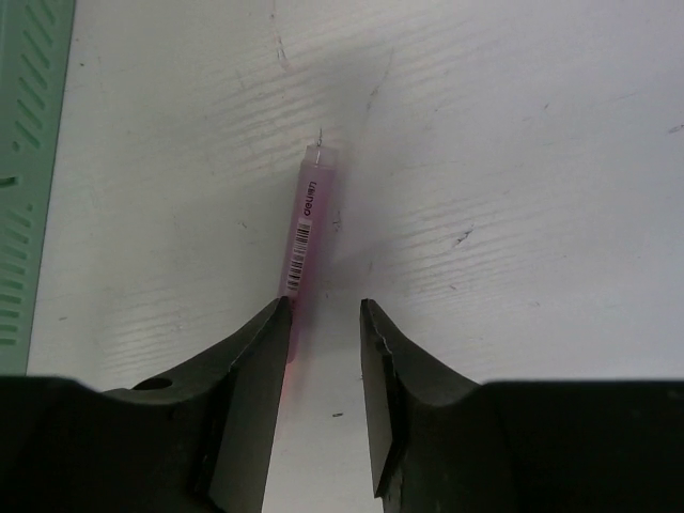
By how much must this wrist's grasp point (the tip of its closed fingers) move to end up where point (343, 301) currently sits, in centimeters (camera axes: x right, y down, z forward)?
(0.7, -0.2, 1.0)

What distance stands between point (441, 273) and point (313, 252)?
0.047 meters

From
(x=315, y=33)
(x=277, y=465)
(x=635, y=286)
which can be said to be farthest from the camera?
(x=277, y=465)

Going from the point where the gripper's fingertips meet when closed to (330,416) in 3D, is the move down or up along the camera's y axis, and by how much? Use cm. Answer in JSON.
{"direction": "down", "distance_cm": 4.8}

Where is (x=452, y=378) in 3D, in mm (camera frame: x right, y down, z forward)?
(21, 22, 80)

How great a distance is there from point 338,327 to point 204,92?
3.75 inches

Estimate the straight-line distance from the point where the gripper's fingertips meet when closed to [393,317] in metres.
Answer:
0.029

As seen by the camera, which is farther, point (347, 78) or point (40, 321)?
point (40, 321)

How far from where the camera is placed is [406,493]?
67 mm

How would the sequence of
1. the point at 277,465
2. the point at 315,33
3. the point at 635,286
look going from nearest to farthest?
1. the point at 315,33
2. the point at 635,286
3. the point at 277,465

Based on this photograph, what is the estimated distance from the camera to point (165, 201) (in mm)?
148

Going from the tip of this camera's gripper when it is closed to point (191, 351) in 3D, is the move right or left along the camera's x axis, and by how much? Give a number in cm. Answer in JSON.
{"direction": "left", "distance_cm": 5.4}

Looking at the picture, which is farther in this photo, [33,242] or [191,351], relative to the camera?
[191,351]

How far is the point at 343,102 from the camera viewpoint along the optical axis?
13.5cm

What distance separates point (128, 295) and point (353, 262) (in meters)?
0.088

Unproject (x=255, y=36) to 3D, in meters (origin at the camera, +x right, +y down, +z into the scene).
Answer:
(-0.027, -0.070, 0.129)

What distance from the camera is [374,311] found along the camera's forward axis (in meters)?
0.129

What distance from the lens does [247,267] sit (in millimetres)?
156

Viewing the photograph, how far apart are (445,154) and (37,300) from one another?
6.43 inches

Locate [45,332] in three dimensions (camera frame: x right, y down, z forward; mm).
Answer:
(-120, 28, 168)

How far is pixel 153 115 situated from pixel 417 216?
95 mm

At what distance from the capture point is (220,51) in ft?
0.429

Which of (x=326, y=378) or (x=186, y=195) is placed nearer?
(x=186, y=195)

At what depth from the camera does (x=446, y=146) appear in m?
0.139

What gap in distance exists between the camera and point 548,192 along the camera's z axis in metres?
0.142

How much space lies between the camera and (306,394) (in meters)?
0.174

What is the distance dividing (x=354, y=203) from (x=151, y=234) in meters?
0.075
